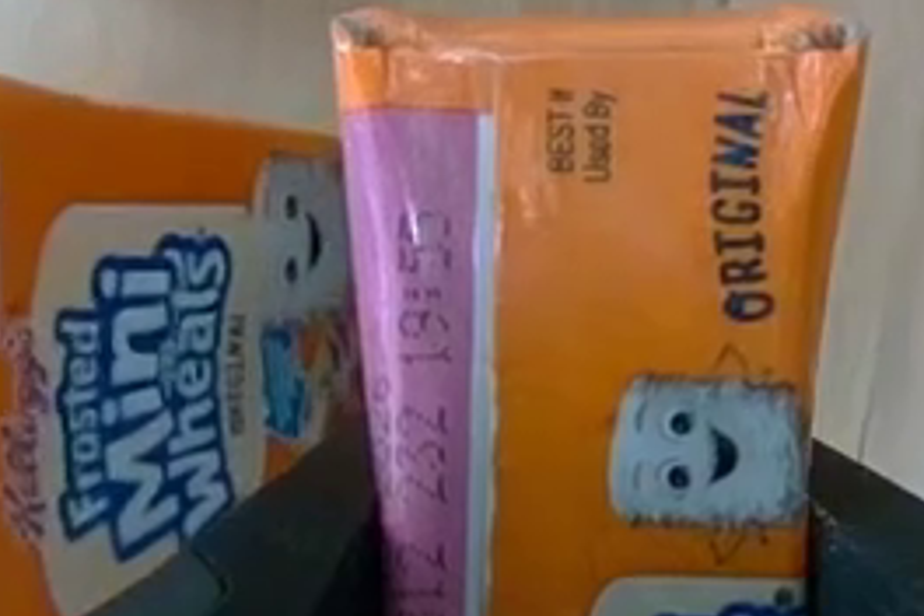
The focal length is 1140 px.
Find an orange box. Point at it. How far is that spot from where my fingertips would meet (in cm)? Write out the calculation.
Where the fingertips would meet: at (578, 464), depth: about 11.0 cm
Orange box: at (593, 155), depth: about 7.6 cm
Ahead = object depth - fingertip depth = 7.6 - 11.0 = -3.4 cm
Right of the fingertips: about -0.2 cm
Down from the fingertips: about -2.6 cm
Straight-line distance = sqrt(ahead^2 + right^2 + down^2) = sqrt((-3.4)^2 + (-0.2)^2 + (-2.6)^2) = 4.3 cm
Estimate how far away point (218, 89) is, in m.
0.230
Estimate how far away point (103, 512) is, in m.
0.120
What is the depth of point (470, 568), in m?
0.079
